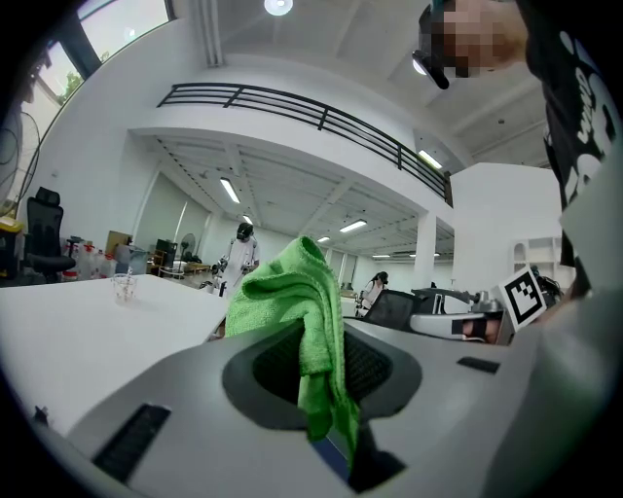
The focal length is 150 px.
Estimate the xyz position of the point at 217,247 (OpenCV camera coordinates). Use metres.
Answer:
(-3.900, -0.107, 5.304)

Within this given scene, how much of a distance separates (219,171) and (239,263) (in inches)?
102.04

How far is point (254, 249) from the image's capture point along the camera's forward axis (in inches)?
73.87

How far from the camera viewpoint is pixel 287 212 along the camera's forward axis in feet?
15.383

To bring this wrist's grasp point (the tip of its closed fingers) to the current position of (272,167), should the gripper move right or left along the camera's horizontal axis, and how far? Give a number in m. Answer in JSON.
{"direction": "left", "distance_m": 0.807}

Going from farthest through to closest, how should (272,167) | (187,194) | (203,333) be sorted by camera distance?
(187,194)
(272,167)
(203,333)

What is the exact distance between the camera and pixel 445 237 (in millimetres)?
3519

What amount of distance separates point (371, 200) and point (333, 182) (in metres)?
0.929

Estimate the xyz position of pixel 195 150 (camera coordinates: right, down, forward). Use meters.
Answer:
(-2.346, -1.971, 2.087)

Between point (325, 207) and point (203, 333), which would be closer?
point (203, 333)

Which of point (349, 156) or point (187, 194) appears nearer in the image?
point (349, 156)

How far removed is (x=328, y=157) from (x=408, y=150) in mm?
2053

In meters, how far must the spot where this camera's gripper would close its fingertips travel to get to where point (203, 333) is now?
0.504

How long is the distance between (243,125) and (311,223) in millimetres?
3578

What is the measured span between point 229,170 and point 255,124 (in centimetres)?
165.8

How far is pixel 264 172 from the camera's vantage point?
8.810ft

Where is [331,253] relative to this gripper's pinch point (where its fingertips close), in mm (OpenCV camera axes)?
(665, 75, 5704)

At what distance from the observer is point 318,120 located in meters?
1.956

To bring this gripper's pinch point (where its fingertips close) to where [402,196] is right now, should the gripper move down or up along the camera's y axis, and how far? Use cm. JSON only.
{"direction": "up", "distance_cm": 89.6}

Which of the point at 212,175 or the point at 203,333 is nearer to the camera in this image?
the point at 203,333

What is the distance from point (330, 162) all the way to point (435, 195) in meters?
2.198

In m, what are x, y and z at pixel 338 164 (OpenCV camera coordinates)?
(0.311, -1.124, 1.763)

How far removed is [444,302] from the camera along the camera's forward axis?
132.1cm

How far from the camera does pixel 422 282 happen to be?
2.059 meters

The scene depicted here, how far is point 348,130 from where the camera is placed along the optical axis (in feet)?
6.774

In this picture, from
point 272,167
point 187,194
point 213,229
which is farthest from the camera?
point 213,229

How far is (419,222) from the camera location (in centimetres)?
240.2
